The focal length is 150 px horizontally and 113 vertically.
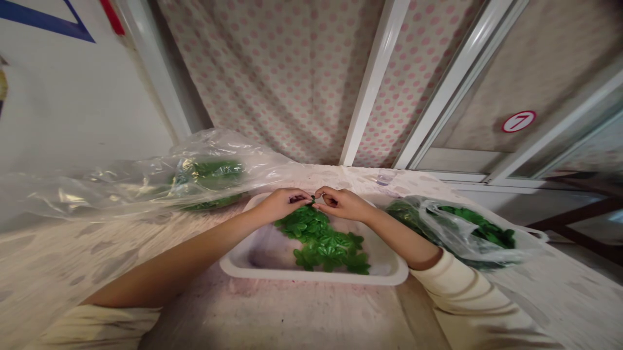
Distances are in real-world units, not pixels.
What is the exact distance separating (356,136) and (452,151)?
1473 mm

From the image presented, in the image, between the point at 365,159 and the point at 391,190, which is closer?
the point at 391,190

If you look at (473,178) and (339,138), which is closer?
(339,138)

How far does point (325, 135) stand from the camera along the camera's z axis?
0.763 metres

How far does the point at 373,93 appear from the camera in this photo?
55.6 cm

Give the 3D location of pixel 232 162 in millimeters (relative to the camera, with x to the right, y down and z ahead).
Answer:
(-162, -37, 338)

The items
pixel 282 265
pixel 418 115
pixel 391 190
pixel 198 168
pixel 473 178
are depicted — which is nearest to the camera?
pixel 282 265

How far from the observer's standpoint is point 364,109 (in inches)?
23.50

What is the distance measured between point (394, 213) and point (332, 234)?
6.18 inches

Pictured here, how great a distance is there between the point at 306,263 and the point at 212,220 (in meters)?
0.257

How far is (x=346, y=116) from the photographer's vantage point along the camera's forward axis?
701 mm

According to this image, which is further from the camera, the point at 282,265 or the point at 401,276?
the point at 282,265

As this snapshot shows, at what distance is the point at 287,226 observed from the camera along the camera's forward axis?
333 mm

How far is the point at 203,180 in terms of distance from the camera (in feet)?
0.984

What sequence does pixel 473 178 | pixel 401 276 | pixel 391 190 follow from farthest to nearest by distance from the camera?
pixel 473 178 > pixel 391 190 > pixel 401 276

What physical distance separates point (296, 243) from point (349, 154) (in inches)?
22.48

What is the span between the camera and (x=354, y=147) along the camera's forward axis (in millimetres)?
703

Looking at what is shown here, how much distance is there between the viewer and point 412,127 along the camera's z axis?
72.4 centimetres

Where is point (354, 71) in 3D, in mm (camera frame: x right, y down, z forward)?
(192, -539, 594)

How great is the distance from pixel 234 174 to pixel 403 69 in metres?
0.780

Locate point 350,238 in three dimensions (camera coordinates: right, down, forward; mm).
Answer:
(96, 180, 327)

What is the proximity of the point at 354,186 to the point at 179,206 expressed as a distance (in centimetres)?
50.6

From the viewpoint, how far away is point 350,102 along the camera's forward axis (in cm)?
66.9
